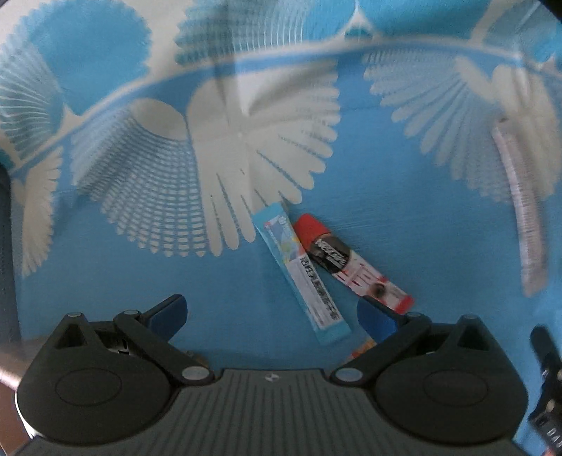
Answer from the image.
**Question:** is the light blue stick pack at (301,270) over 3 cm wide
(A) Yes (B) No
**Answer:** (B)

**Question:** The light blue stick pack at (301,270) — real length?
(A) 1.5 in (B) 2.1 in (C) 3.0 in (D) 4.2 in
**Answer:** (D)

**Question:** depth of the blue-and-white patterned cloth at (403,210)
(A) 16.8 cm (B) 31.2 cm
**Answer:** (A)

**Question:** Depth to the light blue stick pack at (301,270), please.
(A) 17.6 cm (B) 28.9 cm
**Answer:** (A)

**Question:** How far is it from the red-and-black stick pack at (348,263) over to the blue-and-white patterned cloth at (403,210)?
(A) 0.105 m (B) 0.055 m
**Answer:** (B)

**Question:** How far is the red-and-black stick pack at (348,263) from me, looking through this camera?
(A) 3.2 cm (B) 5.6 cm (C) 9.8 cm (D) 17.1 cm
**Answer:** (D)

